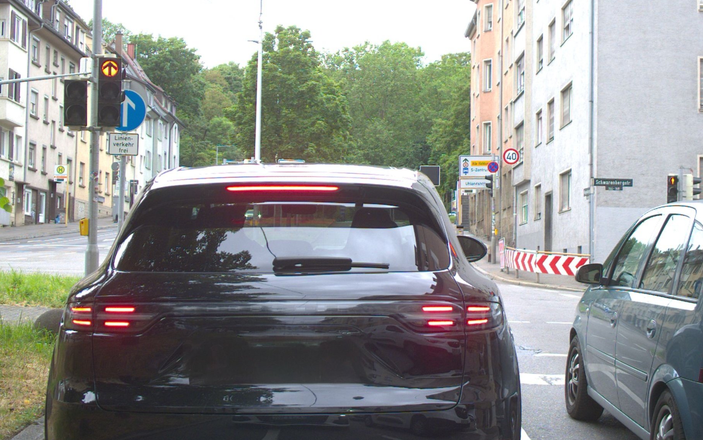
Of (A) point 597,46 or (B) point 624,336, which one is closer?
(B) point 624,336

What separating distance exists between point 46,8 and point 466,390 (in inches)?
2931

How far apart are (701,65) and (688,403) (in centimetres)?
3109

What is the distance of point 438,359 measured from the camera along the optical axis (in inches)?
192

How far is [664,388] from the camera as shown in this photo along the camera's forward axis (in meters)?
6.87

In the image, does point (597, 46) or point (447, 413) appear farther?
point (597, 46)

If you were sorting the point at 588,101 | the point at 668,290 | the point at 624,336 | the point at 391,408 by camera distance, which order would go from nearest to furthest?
1. the point at 391,408
2. the point at 668,290
3. the point at 624,336
4. the point at 588,101

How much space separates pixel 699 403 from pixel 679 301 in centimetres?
75

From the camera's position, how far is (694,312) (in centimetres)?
678

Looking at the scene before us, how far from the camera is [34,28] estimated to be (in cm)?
6977

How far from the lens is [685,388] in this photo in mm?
6541

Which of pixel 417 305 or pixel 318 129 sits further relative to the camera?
pixel 318 129

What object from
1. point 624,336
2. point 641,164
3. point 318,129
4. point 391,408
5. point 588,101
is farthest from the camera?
point 318,129

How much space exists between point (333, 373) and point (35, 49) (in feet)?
222

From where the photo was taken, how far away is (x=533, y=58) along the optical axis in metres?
52.7

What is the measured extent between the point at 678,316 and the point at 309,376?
2803 millimetres

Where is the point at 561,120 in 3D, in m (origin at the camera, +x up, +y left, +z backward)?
(3.44, -7.31, -45.93)

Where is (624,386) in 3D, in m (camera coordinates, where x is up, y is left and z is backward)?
(-0.98, -1.61, -7.81)

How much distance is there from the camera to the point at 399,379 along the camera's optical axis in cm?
486

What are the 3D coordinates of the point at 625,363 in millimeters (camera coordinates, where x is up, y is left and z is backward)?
(-826, -1598, -7690)

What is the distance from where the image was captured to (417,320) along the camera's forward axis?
4942 millimetres

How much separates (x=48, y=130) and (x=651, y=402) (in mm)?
70770

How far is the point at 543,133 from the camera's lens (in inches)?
1972
